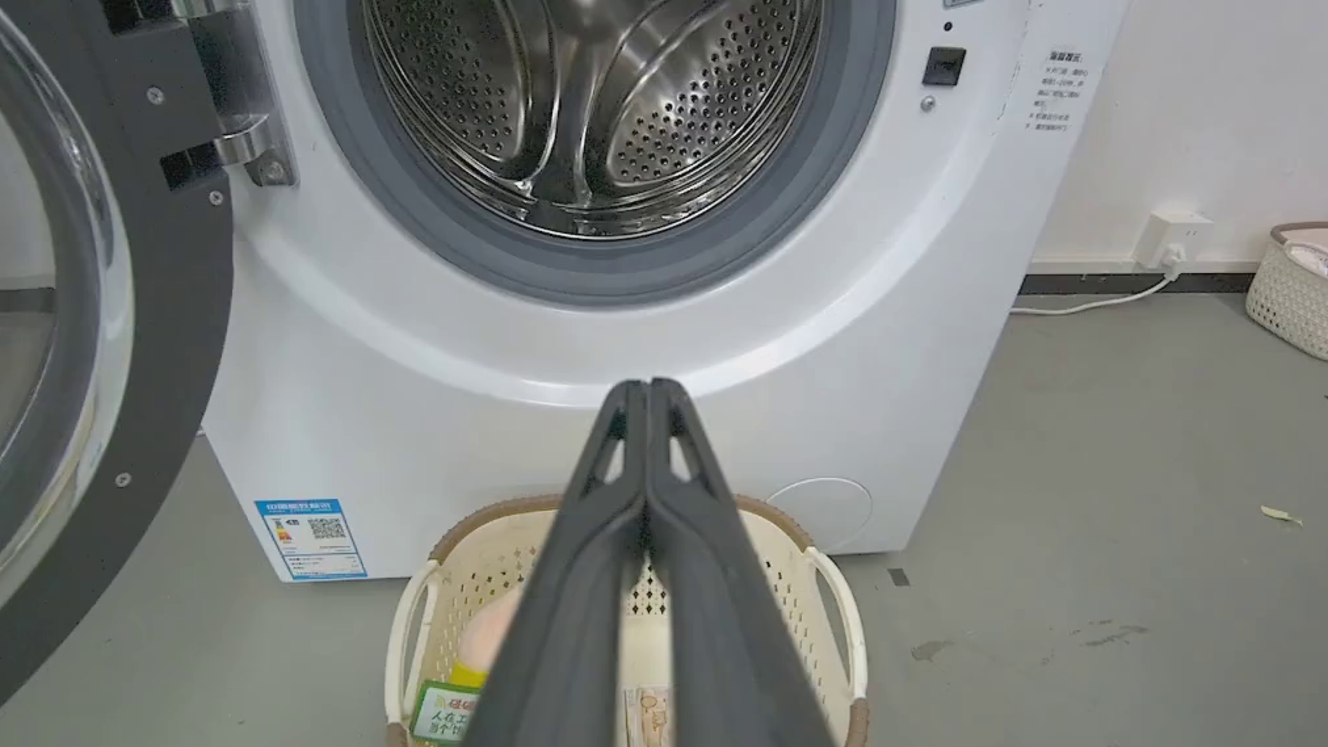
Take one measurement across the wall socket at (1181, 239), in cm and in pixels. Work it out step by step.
Real span ≈ 11.4 cm
Edges: (1139, 239), (1209, 239)
Apparent span = 1209 - 1139 = 70 px
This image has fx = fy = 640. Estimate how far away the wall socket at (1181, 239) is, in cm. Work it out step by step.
Depth = focal length · real span / apparent span = 640 · 11.4 / 70 = 104.2 cm
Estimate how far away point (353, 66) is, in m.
0.36
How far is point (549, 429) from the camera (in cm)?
50.1
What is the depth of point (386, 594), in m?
0.62
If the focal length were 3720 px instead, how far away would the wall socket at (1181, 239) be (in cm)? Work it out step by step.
Depth = focal length · real span / apparent span = 3720 · 11.4 / 70 = 605.8 cm
